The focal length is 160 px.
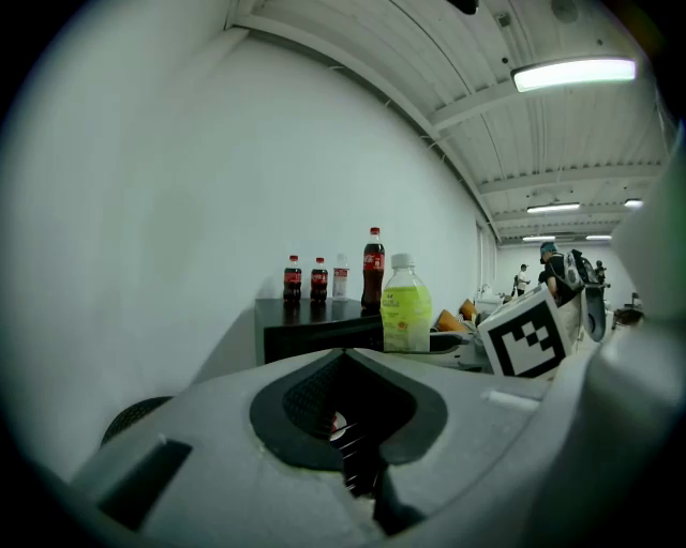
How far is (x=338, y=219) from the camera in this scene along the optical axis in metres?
0.814

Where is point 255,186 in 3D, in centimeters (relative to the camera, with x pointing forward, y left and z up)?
(57.5, 36.1, 34.7)

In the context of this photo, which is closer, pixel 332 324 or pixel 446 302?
pixel 332 324

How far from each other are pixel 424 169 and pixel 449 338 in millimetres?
1849

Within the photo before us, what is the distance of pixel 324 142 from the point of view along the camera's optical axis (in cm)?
75.5

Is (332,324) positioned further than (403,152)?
No

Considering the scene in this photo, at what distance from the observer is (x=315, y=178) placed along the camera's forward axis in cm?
73.4

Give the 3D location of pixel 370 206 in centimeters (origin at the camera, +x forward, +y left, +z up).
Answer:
(94.9, -16.5, 40.0)

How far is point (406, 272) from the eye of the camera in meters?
0.194

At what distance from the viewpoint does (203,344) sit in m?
0.461

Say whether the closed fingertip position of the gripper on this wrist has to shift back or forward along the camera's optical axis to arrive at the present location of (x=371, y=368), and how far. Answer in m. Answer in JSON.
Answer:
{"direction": "back", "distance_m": 0.031}

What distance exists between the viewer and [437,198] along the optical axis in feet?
5.172

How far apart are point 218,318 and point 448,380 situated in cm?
69.0

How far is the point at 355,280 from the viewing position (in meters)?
0.879

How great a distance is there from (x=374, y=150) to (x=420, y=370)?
1307 millimetres

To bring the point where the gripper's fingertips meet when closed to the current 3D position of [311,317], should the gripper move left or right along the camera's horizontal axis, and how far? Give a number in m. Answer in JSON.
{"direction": "left", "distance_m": 0.079}

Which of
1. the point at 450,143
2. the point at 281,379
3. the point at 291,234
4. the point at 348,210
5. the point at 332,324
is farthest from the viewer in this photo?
the point at 450,143

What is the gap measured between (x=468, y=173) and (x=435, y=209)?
1588mm

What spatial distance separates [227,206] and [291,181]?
29.6 cm

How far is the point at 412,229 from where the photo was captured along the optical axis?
1.221 meters

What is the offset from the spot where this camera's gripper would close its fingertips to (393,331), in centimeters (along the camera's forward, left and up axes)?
(7.3, -5.2, -1.9)

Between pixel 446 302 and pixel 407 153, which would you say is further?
pixel 446 302

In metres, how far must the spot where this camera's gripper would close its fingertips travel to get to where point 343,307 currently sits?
0.368

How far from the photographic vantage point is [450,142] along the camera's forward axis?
1.578 meters

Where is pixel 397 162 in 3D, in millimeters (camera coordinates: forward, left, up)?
(1139, -436, 888)

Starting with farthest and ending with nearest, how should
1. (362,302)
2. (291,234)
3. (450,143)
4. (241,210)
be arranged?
1. (450,143)
2. (291,234)
3. (241,210)
4. (362,302)

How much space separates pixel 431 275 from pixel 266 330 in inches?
59.61
